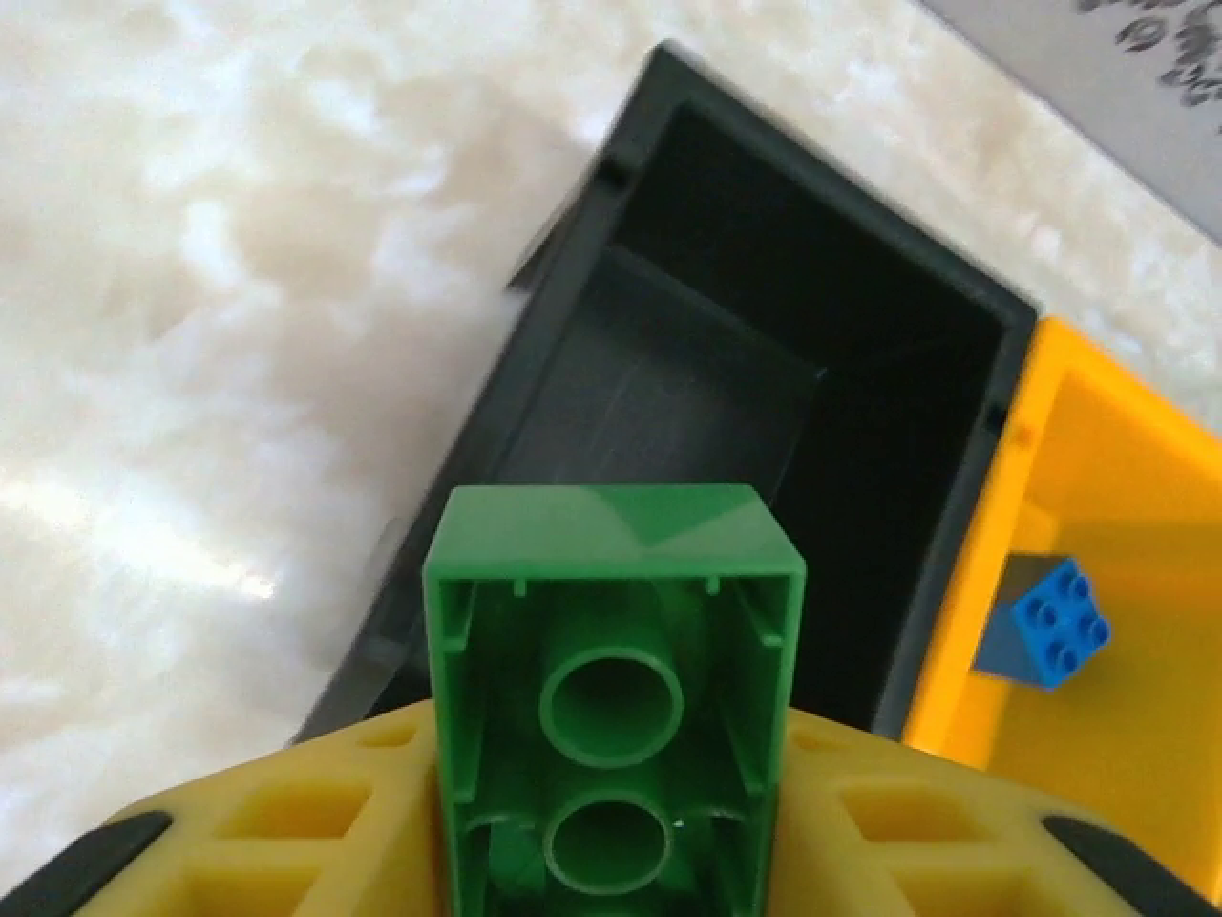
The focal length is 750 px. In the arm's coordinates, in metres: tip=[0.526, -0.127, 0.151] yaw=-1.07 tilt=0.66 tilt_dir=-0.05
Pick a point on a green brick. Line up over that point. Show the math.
Green brick: at (611, 650)
Where the gripper would land: (604, 739)
Error right in the image ≈ -0.008 m
Error up in the image ≈ 0.014 m
Image right, in the arm's axes = (cos(yaw), sin(yaw)) = (cos(-1.07), sin(-1.07)) = (0.480, -0.877)
Image up, in the arm's axes = (-sin(yaw), cos(yaw)) = (0.877, 0.480)
Move = error right · image right + error up · image up = -0.008 · (0.480, -0.877) + 0.014 · (0.877, 0.480) = (0.008, 0.014) m
New position = tip + move = (0.526, -0.127) + (0.008, 0.014) = (0.534, -0.113) m
Distance to move = √(0.008² + 0.014²) = 0.016 m
Already lined up (within 0.02 m)? 0.016 < 0.02, so yes
